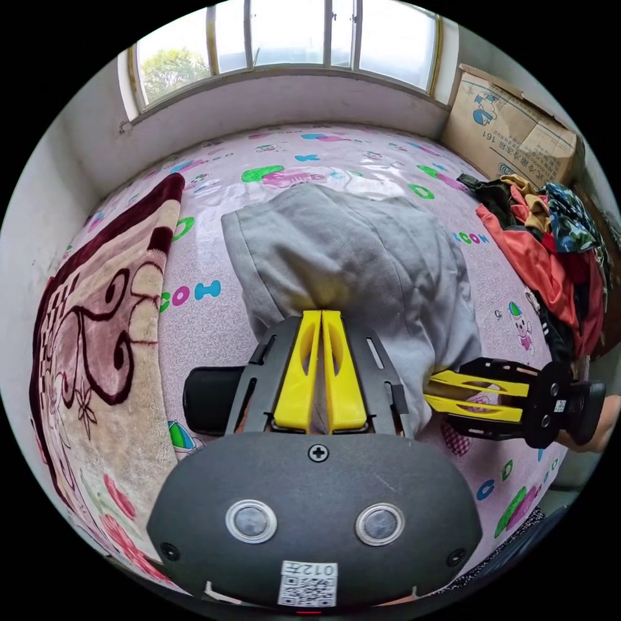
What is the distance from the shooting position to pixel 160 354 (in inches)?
7.93

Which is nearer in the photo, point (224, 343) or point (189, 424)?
point (189, 424)

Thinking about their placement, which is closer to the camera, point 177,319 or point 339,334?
point 339,334

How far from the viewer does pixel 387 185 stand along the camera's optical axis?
1.238 ft

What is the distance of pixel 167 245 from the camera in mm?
262

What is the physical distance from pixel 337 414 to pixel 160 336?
279 mm

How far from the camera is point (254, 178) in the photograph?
382 millimetres

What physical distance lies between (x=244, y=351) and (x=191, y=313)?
104mm

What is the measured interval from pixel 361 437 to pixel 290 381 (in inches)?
1.50

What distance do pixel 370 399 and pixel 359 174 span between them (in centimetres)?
54.5

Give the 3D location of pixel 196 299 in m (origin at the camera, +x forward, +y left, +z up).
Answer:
(0.234, 0.170, 0.025)

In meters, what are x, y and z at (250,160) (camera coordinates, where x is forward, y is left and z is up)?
(0.452, 0.206, 0.519)

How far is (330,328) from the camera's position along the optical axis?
0.109m

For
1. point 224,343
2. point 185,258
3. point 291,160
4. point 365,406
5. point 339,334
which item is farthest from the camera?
point 291,160

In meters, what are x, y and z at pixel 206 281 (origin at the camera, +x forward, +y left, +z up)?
(0.247, 0.162, 0.052)

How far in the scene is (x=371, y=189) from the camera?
36.0 cm

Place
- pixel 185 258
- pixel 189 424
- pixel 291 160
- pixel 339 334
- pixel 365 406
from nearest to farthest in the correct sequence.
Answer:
pixel 365 406
pixel 339 334
pixel 189 424
pixel 185 258
pixel 291 160

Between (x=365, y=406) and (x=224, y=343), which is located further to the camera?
(x=224, y=343)

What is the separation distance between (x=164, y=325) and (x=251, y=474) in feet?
0.895

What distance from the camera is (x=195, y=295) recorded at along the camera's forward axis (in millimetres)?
236

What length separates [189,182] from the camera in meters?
0.415

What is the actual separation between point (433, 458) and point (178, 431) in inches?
10.12

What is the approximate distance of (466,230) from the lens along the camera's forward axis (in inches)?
12.82
